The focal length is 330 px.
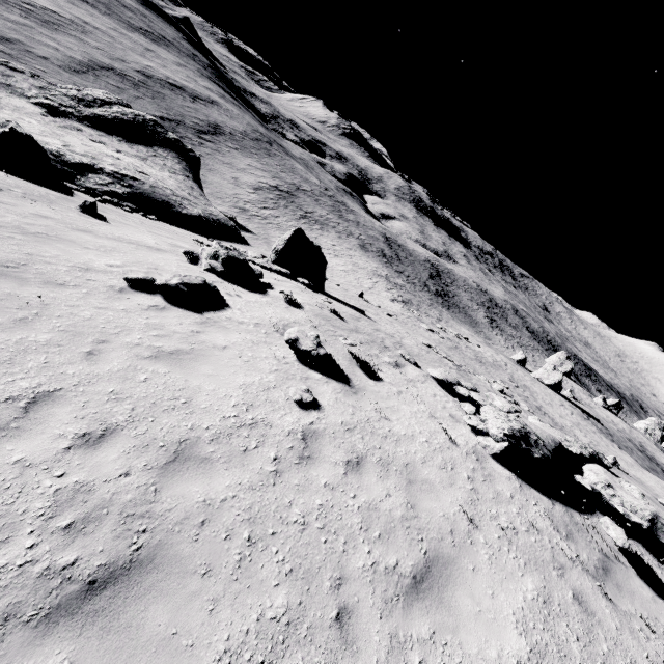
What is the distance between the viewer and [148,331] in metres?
7.28

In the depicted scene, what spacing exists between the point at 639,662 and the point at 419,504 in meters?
3.67

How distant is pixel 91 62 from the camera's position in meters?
54.4

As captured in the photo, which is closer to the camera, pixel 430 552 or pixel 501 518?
pixel 430 552

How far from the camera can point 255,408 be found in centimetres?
638

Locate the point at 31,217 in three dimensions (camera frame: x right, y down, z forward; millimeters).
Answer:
(-8870, -3386, 9805)

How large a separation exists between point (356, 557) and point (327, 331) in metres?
6.79

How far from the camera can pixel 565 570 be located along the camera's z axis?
19.3 feet

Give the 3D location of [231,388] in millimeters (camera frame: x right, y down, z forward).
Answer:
(-1999, 1129, 6629)

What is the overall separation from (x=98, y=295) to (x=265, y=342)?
13.1 feet

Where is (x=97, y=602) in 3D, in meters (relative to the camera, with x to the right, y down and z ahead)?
(-2.42, 2.78, 3.41)

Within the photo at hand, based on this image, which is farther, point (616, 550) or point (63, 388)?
point (616, 550)

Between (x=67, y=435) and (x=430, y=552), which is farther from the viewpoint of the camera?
(x=430, y=552)

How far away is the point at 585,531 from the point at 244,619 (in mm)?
7267

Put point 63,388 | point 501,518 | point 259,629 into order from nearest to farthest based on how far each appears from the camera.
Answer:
point 259,629
point 63,388
point 501,518

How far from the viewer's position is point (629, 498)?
25.2 feet

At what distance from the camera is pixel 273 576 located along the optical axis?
13.9 feet

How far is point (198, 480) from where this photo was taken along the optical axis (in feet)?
15.7

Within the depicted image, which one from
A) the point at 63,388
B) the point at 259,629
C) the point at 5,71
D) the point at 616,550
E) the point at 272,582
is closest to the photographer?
the point at 259,629

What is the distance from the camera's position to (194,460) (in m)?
5.04

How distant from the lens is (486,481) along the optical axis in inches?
280

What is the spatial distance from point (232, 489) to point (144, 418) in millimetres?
1849

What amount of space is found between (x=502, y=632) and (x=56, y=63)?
71245 millimetres
